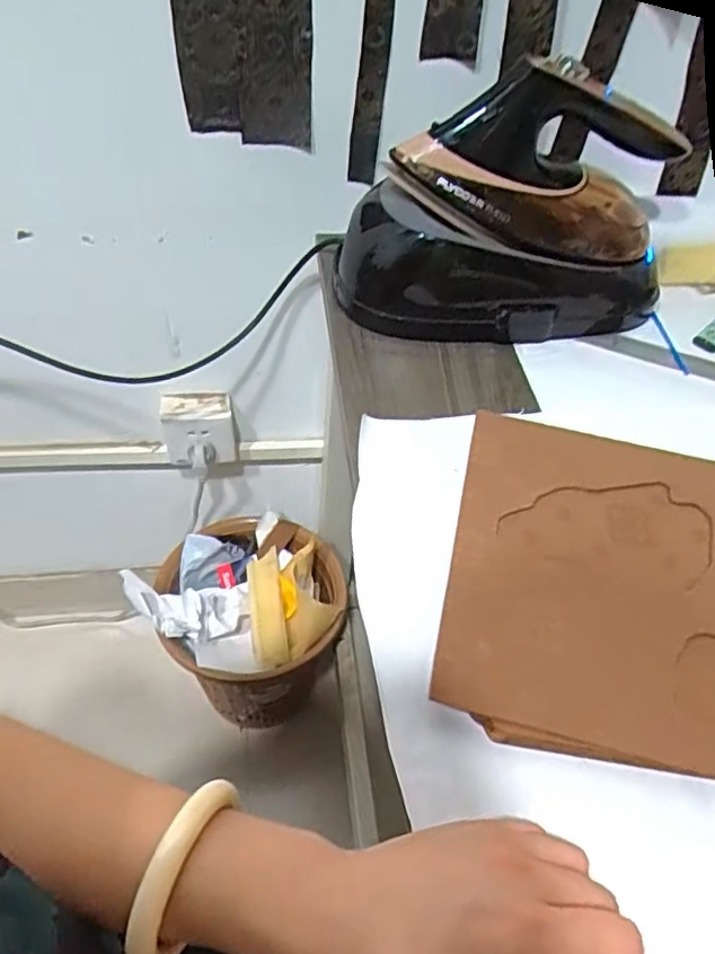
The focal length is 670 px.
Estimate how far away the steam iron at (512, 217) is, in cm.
56.8
